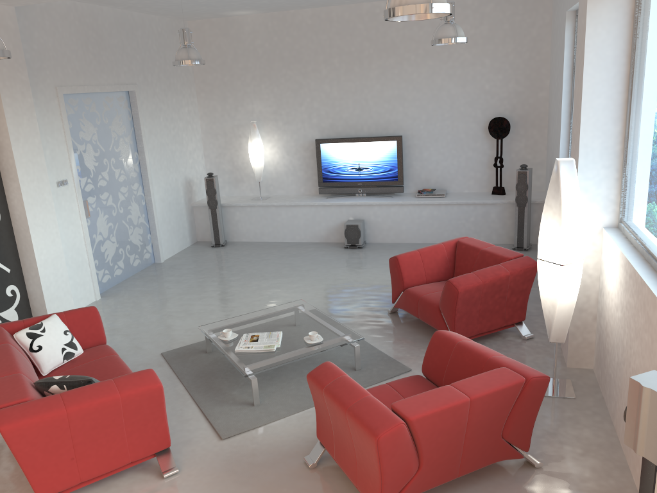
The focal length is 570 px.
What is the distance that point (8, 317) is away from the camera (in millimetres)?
5748

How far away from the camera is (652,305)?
3064 mm

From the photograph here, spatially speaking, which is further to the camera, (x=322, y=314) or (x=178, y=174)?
(x=178, y=174)

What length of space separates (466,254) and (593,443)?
237cm

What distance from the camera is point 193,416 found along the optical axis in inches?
172

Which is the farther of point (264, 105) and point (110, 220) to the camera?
point (264, 105)

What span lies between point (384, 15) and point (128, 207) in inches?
223

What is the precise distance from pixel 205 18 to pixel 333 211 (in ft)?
11.9

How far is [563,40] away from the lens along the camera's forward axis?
6.69 metres

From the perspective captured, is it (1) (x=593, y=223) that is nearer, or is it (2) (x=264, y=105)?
(1) (x=593, y=223)

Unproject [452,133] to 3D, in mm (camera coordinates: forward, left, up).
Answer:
(8582, -1863, 1698)

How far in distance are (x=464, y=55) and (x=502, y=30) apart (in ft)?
1.94

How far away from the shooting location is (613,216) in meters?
4.30

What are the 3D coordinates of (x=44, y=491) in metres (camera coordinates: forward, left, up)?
(3.35, 1.67, -1.44)

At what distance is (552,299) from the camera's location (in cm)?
415

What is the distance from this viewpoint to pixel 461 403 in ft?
9.84

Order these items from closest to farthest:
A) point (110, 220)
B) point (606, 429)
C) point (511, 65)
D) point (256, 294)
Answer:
point (606, 429) → point (256, 294) → point (110, 220) → point (511, 65)

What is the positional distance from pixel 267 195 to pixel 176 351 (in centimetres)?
455

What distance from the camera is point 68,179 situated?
657 cm

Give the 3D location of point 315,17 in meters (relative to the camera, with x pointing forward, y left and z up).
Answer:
(8.61, 0.20, 3.47)

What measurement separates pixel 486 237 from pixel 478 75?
7.70 ft

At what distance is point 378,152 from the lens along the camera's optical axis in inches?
343

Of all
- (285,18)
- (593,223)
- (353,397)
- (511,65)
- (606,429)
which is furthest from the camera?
(285,18)
